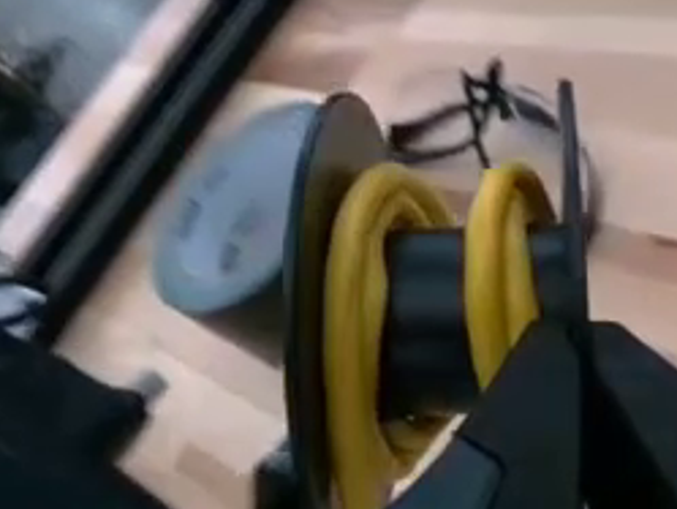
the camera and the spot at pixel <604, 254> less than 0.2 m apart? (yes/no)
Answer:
no
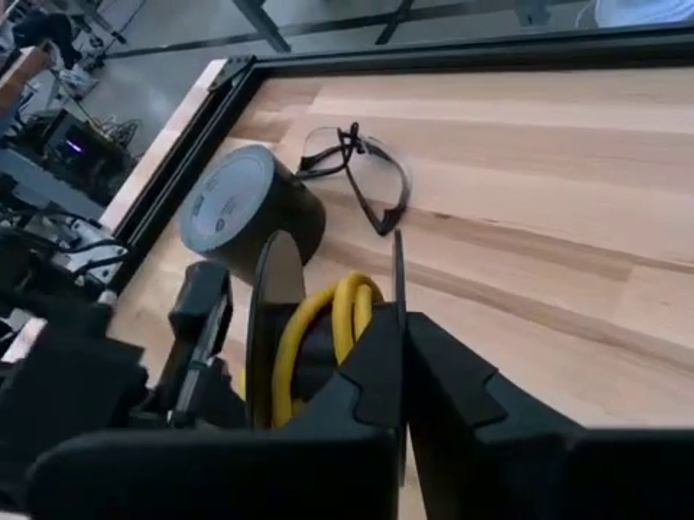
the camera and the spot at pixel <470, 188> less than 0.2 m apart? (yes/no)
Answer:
no
